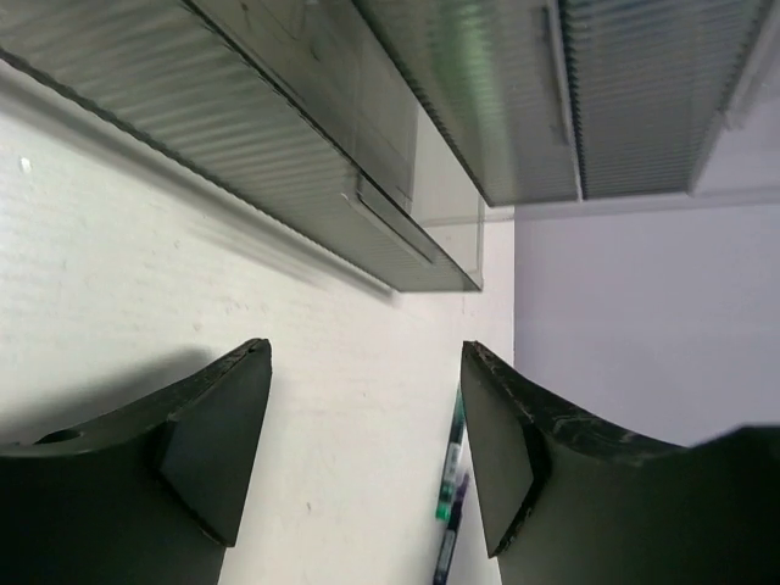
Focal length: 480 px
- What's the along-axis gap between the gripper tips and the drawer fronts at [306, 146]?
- About 0.033 m
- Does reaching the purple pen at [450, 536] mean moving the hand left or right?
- Right
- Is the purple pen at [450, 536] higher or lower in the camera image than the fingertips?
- Lower
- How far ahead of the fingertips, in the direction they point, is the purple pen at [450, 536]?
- About 0.012 m
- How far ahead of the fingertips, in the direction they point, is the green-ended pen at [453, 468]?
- About 0.057 m
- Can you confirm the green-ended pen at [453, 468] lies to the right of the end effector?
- Yes
